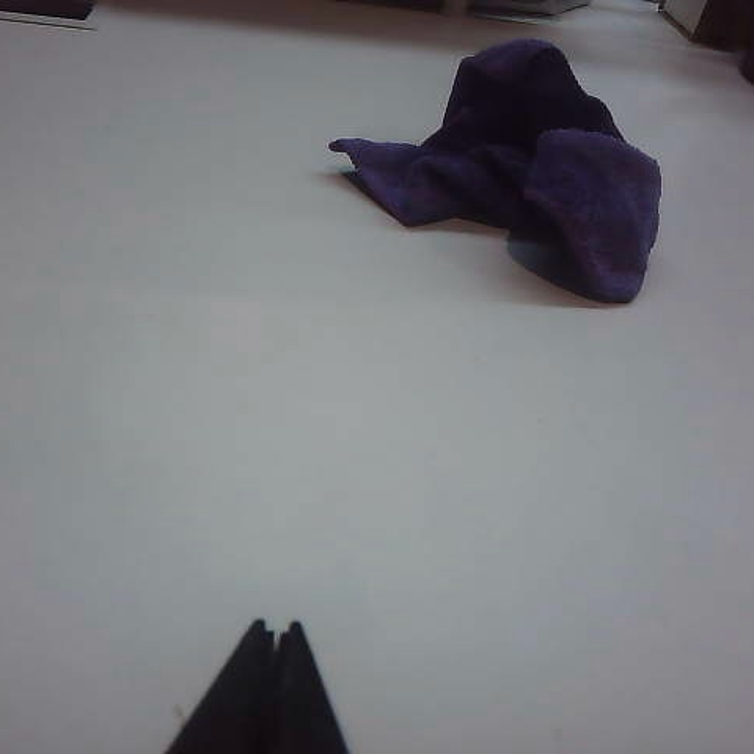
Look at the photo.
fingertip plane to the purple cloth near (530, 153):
34.2 cm.
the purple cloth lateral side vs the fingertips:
Right.
